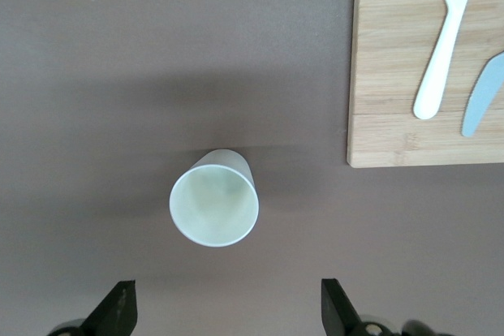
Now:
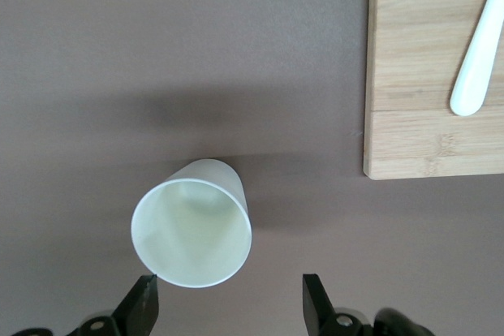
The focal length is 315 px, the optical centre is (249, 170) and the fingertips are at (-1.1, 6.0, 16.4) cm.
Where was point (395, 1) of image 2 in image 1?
[372, 30]
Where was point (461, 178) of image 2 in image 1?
[422, 167]
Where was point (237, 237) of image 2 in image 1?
[248, 209]
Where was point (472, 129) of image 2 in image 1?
[431, 129]
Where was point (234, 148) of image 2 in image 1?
[243, 139]
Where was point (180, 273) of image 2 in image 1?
[203, 237]
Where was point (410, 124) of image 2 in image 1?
[383, 125]
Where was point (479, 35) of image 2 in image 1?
[435, 57]
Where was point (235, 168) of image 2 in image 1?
[245, 156]
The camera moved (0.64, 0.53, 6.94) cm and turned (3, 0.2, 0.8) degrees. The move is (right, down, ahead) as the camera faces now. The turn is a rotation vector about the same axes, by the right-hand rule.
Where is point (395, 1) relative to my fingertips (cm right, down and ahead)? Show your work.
In image 1: (372, 30)
Lens distortion: small
Corrected for the turn = (372, 30) rotated by (-3, -0.2, -0.8) degrees = (366, 48)
Shift in y = 48 - 1 = 47 px
Pixels from centre = 48 - 170 = -122 px
Depth = (focal length * move down - pixels from centre * move ahead) / shift = (315 * 0.53 - (-122) * 6.94) / 47 = (166.95 - (-846.68)) / 47 = 1013.63 / 47 = 21.6 cm
Right of the camera ≈ 10.1 cm
Down from the camera ≈ -11.8 cm
From the fingertips = (right, down, depth) - fingertips = (10.1, -11.8, 21.6) - (-1.1, 6.0, 16.4) = (11.2, -17.8, 5.2) cm
Is that point where the fingertips would close? no
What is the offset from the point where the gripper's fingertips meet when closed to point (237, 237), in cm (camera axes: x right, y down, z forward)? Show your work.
In image 1: (248, 209)
Lens distortion: small, but the point shifts too little to triangulate reliably
Estimated depth ≈ 22.5 cm
Right of the camera = (x - centre x) * depth / focal length = (237 - 249) * 22.5 / 315 = -0.9 cm
Down from the camera = (y - centre y) * depth / focal length = (237 - 170) * 22.5 / 315 = 4.8 cm
From the fingertips = (right, down, depth) - fingertips = (-0.9, 4.8, 22.5) - (-1.1, 6.0, 16.4) = (0.2, -1.2, 6.1) cm
Is that point where the fingertips would close? no
